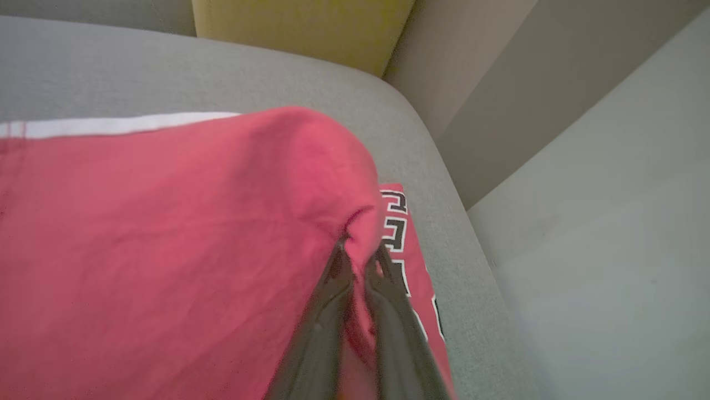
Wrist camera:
[request] Give me the depth of the surface at (456, 131). Report lengths in cm. A rough figure will do. Tell me briefly.
[reply] It's roughly 40 cm from the lens.
[request] Estimate depth: the surface at (460, 75). Report lengths in cm. A rough figure will do. Tell me briefly.
[reply] That's 36 cm.
[request] Quick one: depth of the surface at (628, 66) in cm? A rough figure will do. Tell me briefly.
[reply] Roughly 33 cm.
[request] In terms of distance from the camera, does the surface at (208, 89) exceed the surface at (242, 15)? Return a boolean.
[reply] False
[request] The surface at (466, 154) vs the surface at (239, 36): is the first one nearer the camera? Return a boolean.
[reply] False
